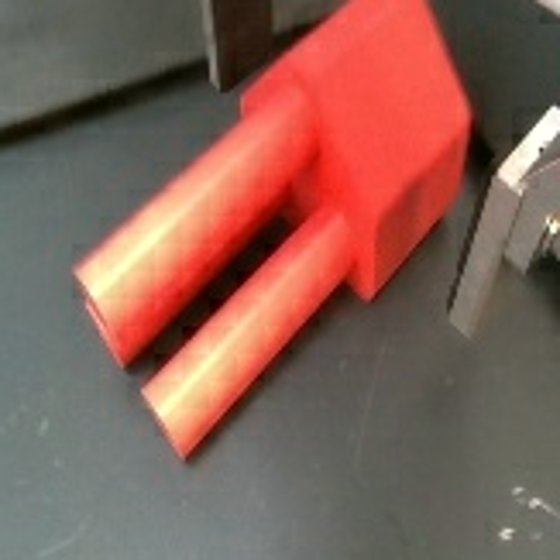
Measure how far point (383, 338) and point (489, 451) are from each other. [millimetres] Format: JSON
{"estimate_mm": 35}

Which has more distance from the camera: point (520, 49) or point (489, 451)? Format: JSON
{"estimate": "point (520, 49)"}

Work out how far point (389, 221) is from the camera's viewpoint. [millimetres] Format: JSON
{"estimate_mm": 138}

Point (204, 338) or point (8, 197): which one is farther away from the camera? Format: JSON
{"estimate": "point (8, 197)"}

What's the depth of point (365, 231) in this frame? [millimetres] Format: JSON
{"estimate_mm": 137}

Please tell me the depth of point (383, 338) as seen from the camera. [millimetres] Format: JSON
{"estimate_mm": 148}

